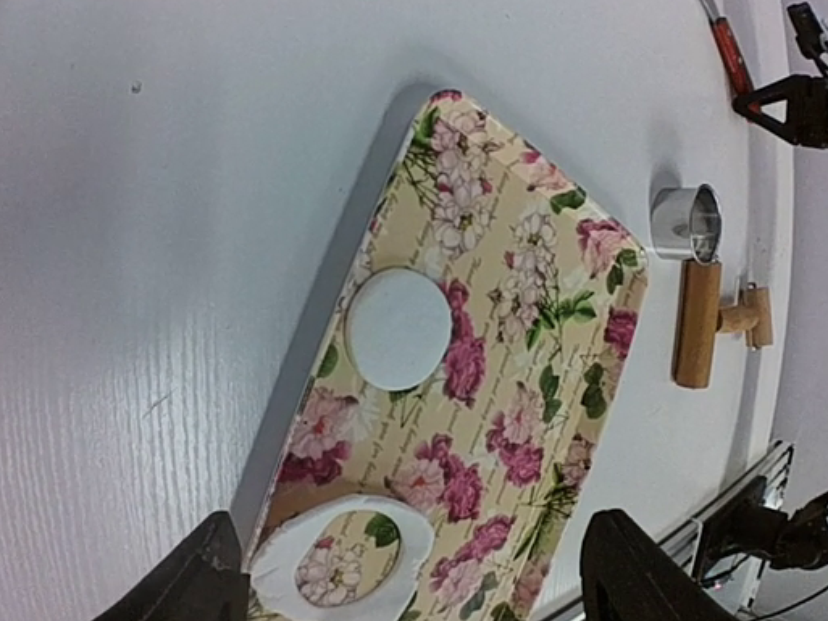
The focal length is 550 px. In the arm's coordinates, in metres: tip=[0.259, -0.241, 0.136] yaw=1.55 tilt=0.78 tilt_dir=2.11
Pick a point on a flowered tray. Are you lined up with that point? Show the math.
Flowered tray: pixel (485, 445)
Where the gripper would land if lowered straight down: (200, 381)
Error right in the image ~ 0.145 m
Error up in the image ~ -0.059 m
Image right, in the arm's axes = (cos(yaw), sin(yaw)) = (cos(1.55), sin(1.55)) = (0.021, 1.000)
Image up, in the arm's axes = (-sin(yaw), cos(yaw)) = (-1.000, 0.021)
Move = error right * image right + error up * image up = 0.145 * (0.021, 1.000) + (-0.059) * (-1.000, 0.021) = (0.062, 0.144) m
Target = tip + move = (0.259, -0.241) + (0.062, 0.144) = (0.321, -0.097) m
Length of the move = sqrt(0.062**2 + 0.144**2) = 0.157 m
Lined up (within 0.02 m)? 0.157 >= 0.02, so no
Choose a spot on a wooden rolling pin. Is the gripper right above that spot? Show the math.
Wooden rolling pin: pixel (702, 320)
Where the gripper would land if lowered straight down: (200, 381)
Error right in the image ~ 0.374 m
Error up in the image ~ -0.015 m (measured in the arm's xy plane; from this camera angle, the point appears above the landing spot)
Image right, in the arm's axes = (cos(yaw), sin(yaw)) = (cos(1.55), sin(1.55)) = (0.021, 1.000)
Image up, in the arm's axes = (-sin(yaw), cos(yaw)) = (-1.000, 0.021)
Move = error right * image right + error up * image up = 0.374 * (0.021, 1.000) + (-0.015) * (-1.000, 0.021) = (0.023, 0.374) m
Target = tip + move = (0.259, -0.241) + (0.023, 0.374) = (0.282, 0.133) m
Length of the move = sqrt(0.023**2 + 0.374**2) = 0.375 m
Lined up (within 0.02 m)? 0.375 >= 0.02, so no
